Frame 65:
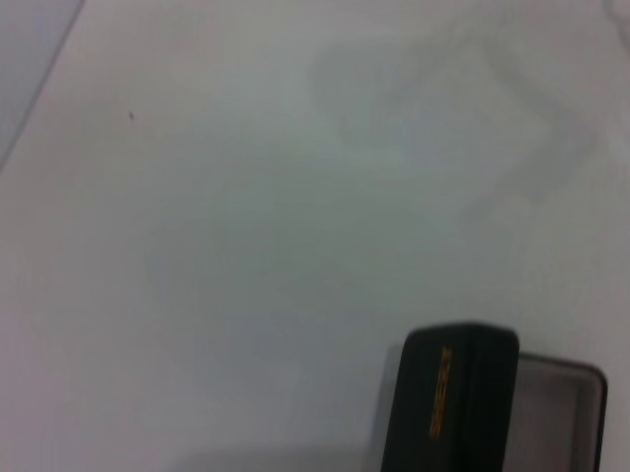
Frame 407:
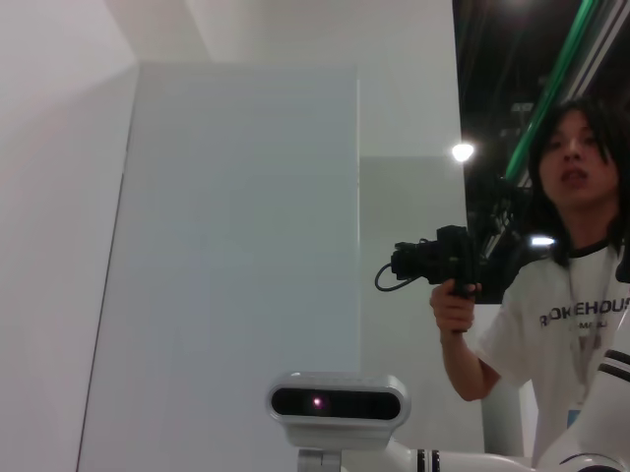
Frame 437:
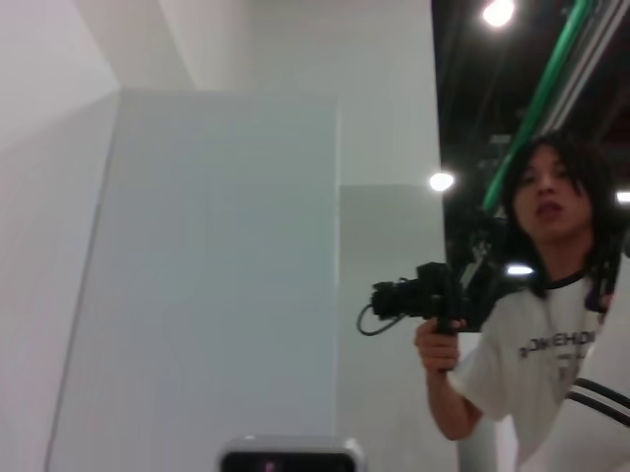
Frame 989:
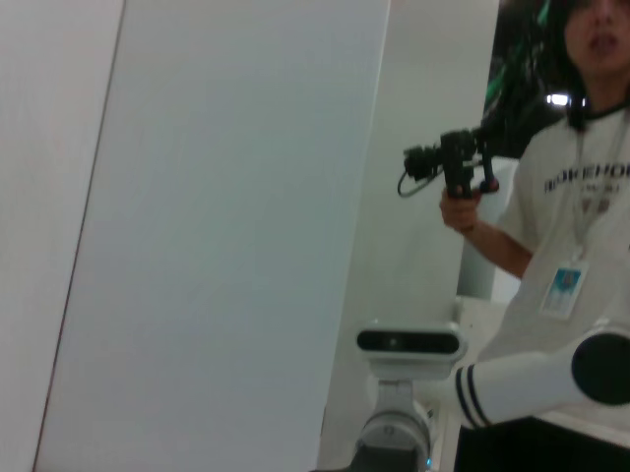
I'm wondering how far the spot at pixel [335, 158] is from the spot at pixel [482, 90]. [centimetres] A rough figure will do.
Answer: 128 centimeters
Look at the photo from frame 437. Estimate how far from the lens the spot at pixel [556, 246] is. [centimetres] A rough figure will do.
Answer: 109 centimeters
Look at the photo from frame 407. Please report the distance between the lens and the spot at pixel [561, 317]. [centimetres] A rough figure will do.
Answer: 104 centimeters
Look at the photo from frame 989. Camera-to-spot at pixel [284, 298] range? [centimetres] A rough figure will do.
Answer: 87 centimeters
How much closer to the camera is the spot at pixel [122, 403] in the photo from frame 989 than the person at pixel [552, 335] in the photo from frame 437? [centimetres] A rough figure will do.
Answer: 20 centimeters
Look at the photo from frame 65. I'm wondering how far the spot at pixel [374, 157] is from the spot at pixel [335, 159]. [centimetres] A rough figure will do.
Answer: 3 centimeters
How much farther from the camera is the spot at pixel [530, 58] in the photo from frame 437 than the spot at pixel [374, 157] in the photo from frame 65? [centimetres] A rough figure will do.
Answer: 403 centimeters
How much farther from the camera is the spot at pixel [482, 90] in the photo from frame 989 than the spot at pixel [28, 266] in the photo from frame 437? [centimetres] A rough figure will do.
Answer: 120 centimeters
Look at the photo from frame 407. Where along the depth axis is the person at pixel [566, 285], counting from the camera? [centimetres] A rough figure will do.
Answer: 105 centimeters
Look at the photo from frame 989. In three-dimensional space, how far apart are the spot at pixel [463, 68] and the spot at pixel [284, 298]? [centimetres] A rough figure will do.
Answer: 143 centimeters
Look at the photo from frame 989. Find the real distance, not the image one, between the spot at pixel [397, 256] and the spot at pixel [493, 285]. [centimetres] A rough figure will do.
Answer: 73 centimeters
